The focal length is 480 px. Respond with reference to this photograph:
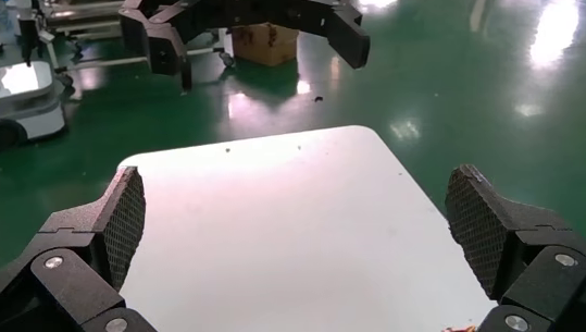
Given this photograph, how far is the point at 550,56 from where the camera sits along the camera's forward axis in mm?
3206

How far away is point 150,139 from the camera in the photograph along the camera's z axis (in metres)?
2.358

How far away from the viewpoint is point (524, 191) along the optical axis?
6.638ft

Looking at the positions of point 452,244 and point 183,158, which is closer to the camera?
point 452,244

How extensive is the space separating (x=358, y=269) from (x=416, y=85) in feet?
7.453

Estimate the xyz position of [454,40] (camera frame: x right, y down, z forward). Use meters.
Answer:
(1.156, -0.898, 3.445)

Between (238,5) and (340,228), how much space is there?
1.810ft

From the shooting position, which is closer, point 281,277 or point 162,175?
point 281,277

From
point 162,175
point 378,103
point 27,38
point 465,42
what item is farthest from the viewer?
point 465,42

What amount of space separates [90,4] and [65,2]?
0.248 metres

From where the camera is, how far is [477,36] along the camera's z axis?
138.75 inches

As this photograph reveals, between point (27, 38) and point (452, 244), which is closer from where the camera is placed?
point (452, 244)

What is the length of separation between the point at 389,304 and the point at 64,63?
3.068 meters

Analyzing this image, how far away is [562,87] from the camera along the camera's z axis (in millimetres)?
2820

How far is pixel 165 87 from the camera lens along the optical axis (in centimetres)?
284.4

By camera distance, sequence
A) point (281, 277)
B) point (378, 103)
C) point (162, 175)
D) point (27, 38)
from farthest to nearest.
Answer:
point (378, 103) > point (27, 38) > point (162, 175) > point (281, 277)

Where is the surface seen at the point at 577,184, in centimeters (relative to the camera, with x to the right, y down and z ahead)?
(119.7, 7.6, 206.6)

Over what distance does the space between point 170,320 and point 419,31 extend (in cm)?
339.8

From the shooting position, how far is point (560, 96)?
2.733m

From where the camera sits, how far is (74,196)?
1992 millimetres

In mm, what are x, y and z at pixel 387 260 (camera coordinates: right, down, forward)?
(149, 150, 770)

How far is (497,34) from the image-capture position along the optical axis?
3549 millimetres

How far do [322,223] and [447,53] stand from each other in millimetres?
2731
